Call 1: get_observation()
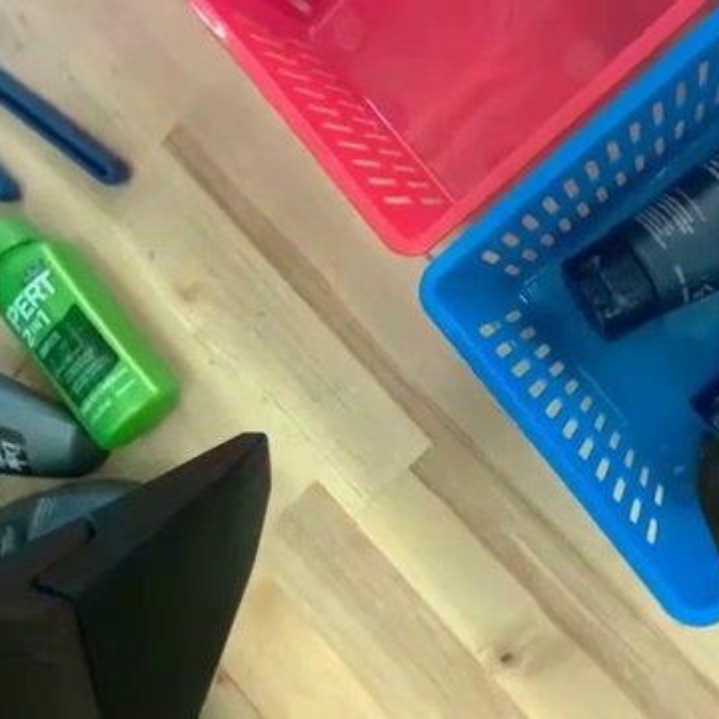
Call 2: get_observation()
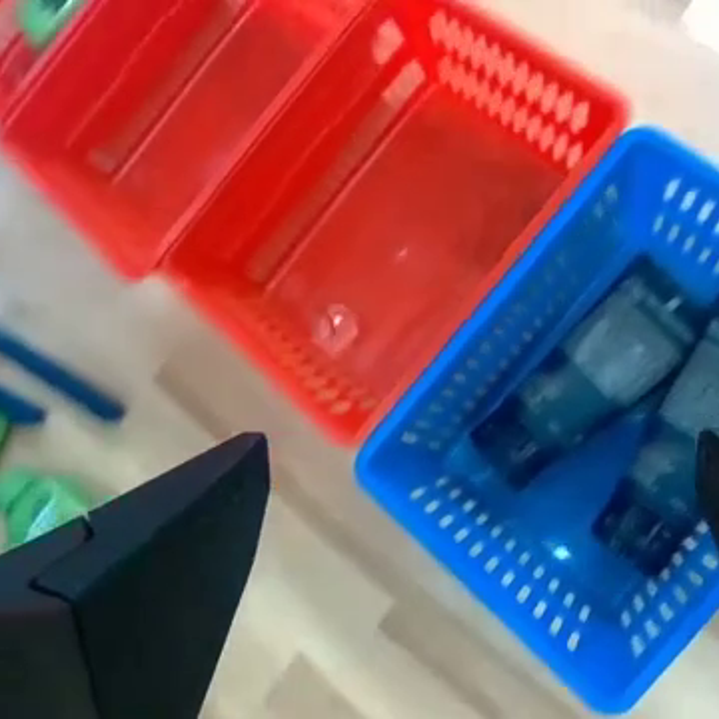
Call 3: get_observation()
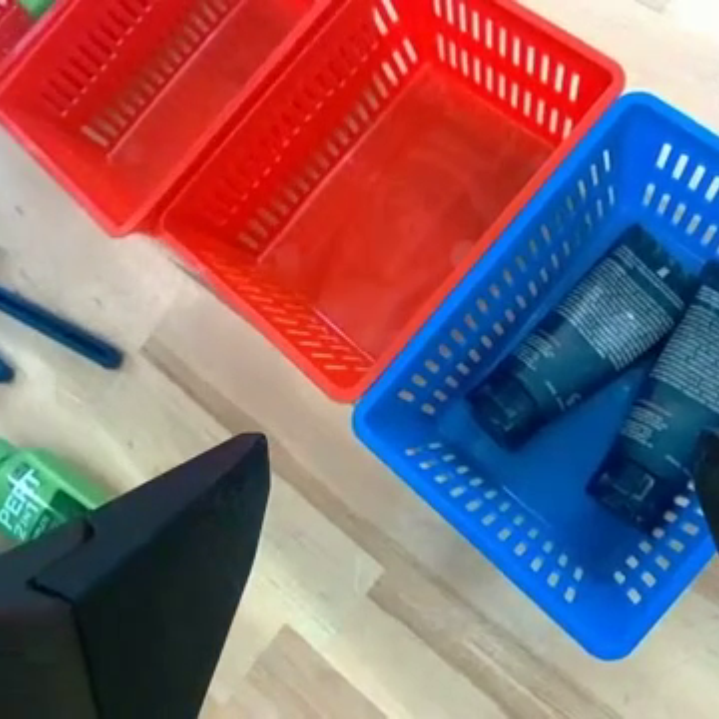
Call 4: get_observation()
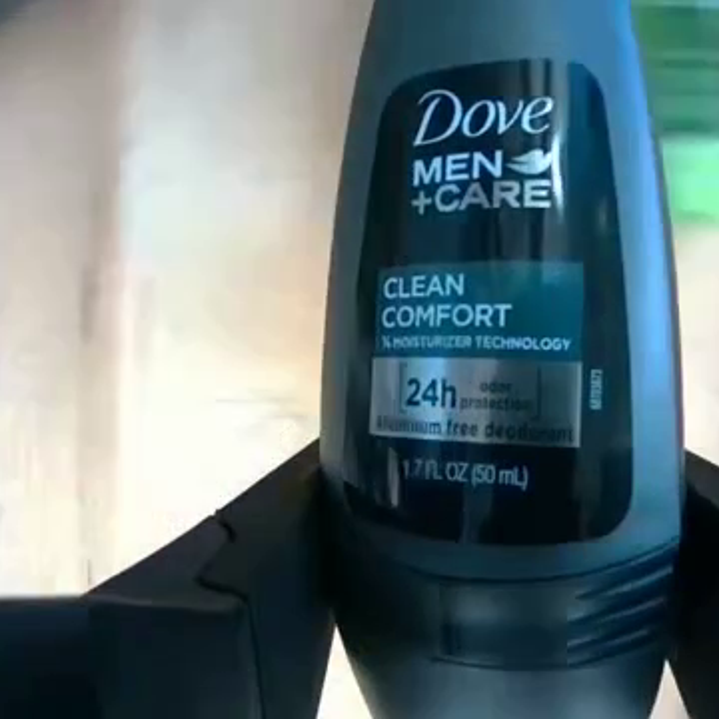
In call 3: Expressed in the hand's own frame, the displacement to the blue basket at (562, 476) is 3.9 cm right, 7.7 cm down and 12.6 cm forward.
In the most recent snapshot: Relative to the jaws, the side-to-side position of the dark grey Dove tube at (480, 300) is 0.6 cm left.
